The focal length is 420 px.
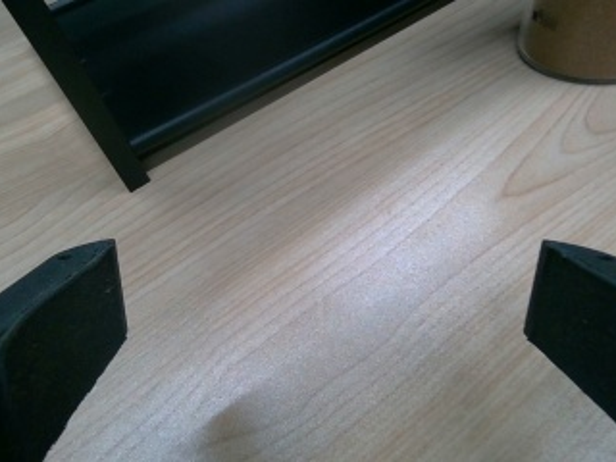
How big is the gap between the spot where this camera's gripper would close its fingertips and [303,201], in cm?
5.4

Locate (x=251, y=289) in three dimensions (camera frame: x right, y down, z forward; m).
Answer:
(-0.020, 0.020, 0.142)

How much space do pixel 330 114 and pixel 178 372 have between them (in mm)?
130

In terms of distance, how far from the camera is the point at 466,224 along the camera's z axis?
0.487 feet

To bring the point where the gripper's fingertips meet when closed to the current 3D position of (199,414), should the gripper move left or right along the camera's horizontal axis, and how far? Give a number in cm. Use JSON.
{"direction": "left", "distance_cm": 3.3}

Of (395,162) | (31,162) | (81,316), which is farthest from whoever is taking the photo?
(31,162)

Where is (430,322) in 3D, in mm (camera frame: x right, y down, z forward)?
(36, 27, 128)

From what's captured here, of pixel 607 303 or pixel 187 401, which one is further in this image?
pixel 187 401

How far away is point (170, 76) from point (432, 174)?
0.145 m

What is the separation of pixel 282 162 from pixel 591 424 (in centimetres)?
13.3

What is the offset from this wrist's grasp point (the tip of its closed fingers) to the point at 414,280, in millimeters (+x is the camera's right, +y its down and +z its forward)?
(32, 8, 23)

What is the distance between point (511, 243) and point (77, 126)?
21.5 cm

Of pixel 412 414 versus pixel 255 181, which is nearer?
pixel 412 414

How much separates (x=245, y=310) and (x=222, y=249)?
0.093 ft

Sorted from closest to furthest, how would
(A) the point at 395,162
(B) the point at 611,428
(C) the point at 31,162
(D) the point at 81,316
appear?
1. (D) the point at 81,316
2. (B) the point at 611,428
3. (A) the point at 395,162
4. (C) the point at 31,162

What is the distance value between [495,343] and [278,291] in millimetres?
67

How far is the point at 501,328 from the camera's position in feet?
0.406

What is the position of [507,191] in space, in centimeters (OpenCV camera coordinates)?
(7.1, -1.4, 15.5)

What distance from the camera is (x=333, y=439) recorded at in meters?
0.110

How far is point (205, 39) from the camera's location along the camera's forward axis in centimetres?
23.8

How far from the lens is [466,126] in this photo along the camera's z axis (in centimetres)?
17.9

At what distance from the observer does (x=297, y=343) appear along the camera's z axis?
0.419 ft

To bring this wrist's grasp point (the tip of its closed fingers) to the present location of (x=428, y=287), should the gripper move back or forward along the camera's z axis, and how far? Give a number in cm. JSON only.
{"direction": "forward", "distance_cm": 2.1}

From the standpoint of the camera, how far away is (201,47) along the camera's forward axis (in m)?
0.233

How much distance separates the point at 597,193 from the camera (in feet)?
0.491

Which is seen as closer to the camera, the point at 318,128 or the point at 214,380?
the point at 214,380

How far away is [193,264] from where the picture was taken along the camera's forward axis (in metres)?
0.151
